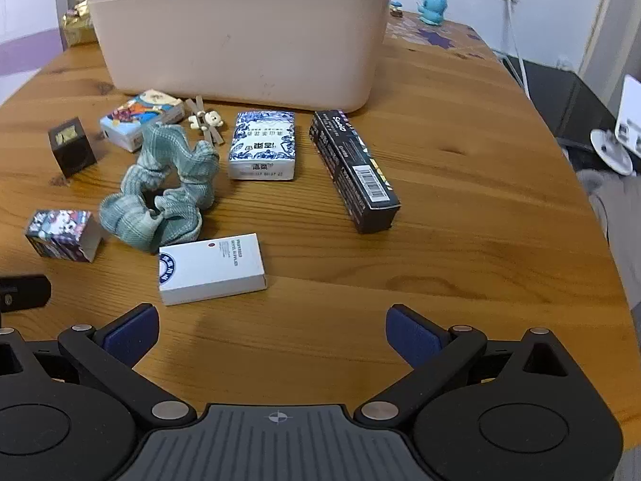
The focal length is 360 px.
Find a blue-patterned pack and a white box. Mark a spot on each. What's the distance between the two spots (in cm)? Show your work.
Blue-patterned pack: at (263, 146), depth ~ 24.9 cm
White box: at (210, 270), depth ~ 19.3 cm
Difference in the image plane ~ 8.5 cm
Depth difference = 24.9 - 19.3 = 5.6 cm
Distance = sqrt(difference in the image plane**2 + depth difference**2) = sqrt(8.5**2 + 5.6**2) = 10.2 cm
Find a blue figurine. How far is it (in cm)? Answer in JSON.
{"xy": [432, 4], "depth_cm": 50.2}
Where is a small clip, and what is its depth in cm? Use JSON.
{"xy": [207, 122], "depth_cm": 28.7}
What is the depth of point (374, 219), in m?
0.22
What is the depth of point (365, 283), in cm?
20.4
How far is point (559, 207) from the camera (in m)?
0.25
